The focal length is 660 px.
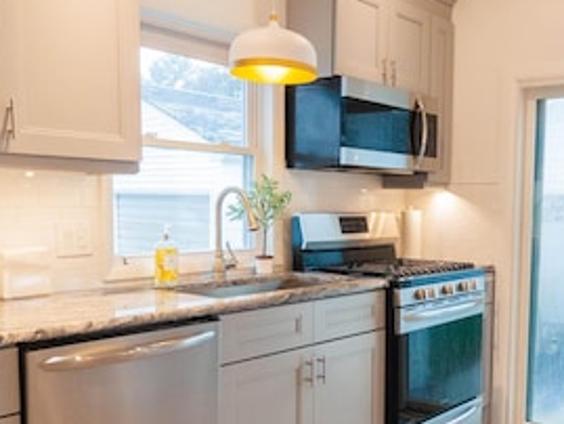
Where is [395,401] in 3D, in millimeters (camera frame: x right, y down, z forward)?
(513, 860, 2906)

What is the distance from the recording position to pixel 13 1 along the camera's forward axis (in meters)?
2.21

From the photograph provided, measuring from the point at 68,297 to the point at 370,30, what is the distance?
1.83 m

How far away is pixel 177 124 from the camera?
310 cm

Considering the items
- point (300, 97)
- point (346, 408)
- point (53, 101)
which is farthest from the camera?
point (300, 97)

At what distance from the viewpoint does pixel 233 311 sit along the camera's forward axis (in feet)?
7.73

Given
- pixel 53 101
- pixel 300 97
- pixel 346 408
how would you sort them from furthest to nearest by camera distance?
pixel 300 97 → pixel 346 408 → pixel 53 101

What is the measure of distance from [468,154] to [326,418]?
1773mm

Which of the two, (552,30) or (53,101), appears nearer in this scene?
(53,101)

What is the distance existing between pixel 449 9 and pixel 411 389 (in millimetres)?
2144

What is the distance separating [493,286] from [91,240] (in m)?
2.07

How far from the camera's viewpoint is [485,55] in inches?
142

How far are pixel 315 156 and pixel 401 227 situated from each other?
0.98 meters

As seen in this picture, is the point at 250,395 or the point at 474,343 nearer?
the point at 250,395

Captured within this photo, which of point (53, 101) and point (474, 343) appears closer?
point (53, 101)

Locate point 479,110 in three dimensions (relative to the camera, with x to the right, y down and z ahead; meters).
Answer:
(1.11, -0.58, 3.63)

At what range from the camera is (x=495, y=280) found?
355 centimetres

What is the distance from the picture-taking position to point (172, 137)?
10.1 feet

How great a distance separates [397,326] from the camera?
2913 millimetres

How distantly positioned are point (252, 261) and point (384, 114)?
979 millimetres

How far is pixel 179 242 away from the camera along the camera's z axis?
3.09m

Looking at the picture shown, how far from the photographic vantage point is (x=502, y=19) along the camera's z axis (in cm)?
354

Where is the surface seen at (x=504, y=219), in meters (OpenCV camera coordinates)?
(1.23, 0.04, 3.50)
